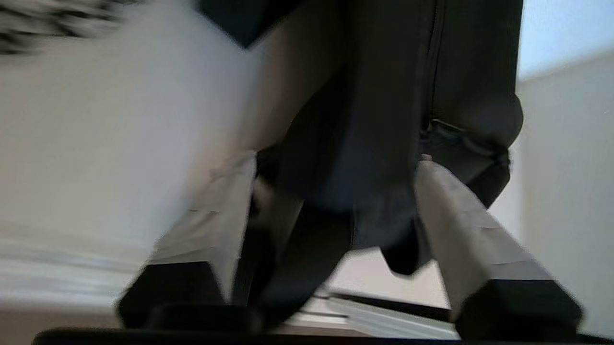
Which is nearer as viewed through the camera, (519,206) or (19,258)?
(19,258)

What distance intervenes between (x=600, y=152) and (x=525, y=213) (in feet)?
0.535

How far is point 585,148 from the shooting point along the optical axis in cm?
58.7

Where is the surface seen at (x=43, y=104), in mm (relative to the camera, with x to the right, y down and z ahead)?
(-432, -119, 510)

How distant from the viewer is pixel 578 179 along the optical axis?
579 mm

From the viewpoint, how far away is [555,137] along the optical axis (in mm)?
635

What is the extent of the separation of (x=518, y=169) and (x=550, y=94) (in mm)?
184

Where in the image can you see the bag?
(365,120)

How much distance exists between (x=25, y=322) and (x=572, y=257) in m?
0.928

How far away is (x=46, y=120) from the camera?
51.7 cm

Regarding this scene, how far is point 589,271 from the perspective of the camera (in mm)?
521

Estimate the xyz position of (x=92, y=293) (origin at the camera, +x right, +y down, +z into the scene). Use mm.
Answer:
(-368, 198, 533)

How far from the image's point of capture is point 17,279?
1.567 ft

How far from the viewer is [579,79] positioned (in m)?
0.639

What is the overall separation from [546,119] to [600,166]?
147 millimetres

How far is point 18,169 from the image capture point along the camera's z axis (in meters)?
0.480

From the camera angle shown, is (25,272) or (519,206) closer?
(25,272)
